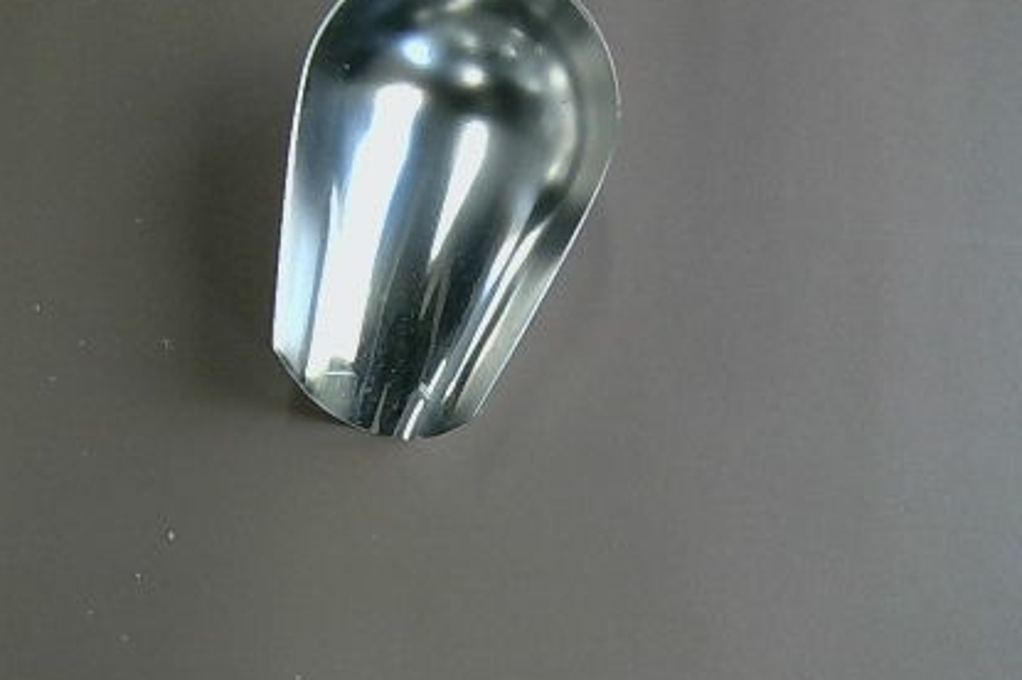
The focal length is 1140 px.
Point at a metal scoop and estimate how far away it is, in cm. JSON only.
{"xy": [429, 198], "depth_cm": 36.2}
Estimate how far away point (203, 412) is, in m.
0.371
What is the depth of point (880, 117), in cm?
39.3
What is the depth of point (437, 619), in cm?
36.9
